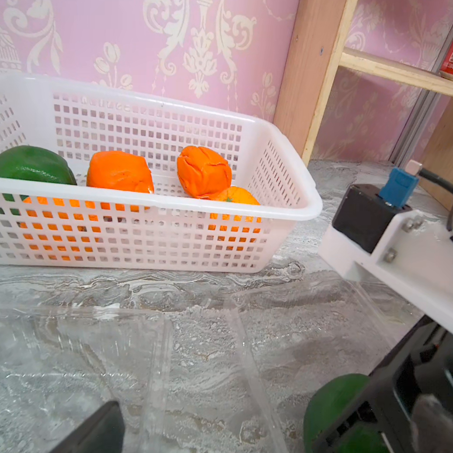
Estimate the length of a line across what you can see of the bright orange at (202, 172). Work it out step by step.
Real size: about 7.3 cm
Edges: (177, 172), (231, 172)
Size in the image = 231 - 177 = 54 px
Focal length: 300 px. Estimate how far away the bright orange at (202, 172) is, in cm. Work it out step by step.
Depth = focal length * real size / size in the image = 300 * 7.3 / 54 = 40.6 cm
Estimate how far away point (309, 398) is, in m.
0.247
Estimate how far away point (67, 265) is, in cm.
28.2
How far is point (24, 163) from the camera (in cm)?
27.7
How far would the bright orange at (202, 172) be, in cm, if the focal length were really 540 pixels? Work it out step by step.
Depth = focal length * real size / size in the image = 540 * 7.3 / 54 = 73.0 cm
